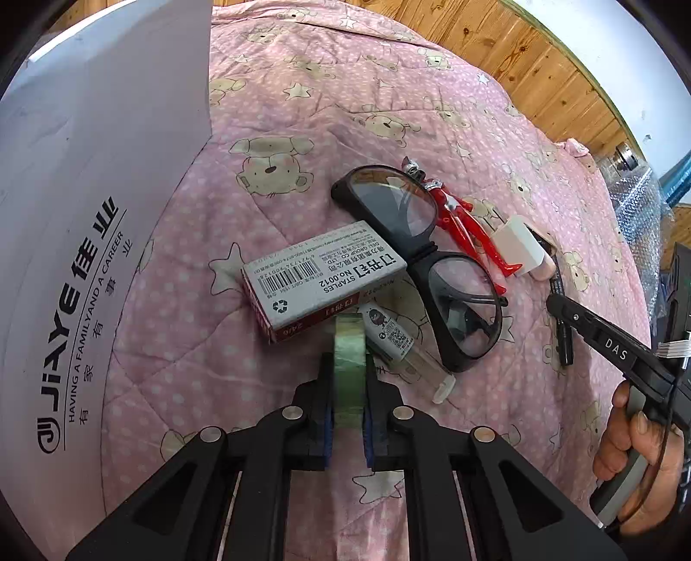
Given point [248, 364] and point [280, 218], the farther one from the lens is point [280, 218].
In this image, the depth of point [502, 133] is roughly 11.7 inches.
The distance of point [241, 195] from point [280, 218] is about 1.1 inches.
